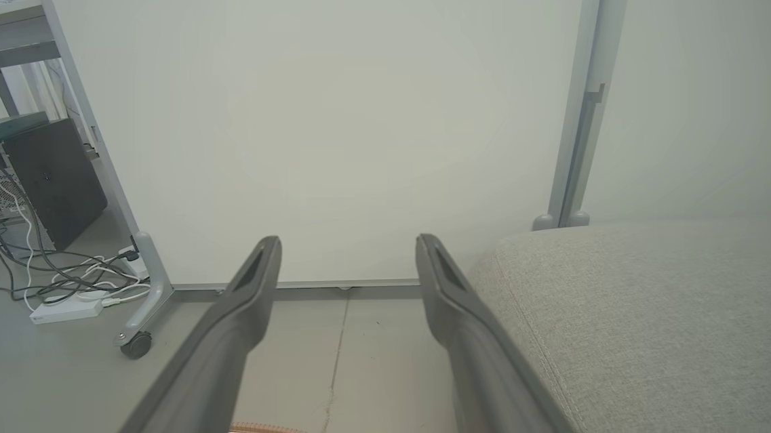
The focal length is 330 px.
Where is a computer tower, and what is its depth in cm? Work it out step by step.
Location: (41, 156)
Opposite edges: (11, 135), (60, 249)
Span in pixels = sqrt((60 - 11)^2 + (249 - 135)^2) = 124 px
Physical span ≈ 46.8 cm
Depth = focal length * physical span / span in pixels = 330 * 46.8 / 124 = 124.5 cm
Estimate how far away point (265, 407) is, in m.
0.649
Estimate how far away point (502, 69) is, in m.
0.610
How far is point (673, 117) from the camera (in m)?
0.618
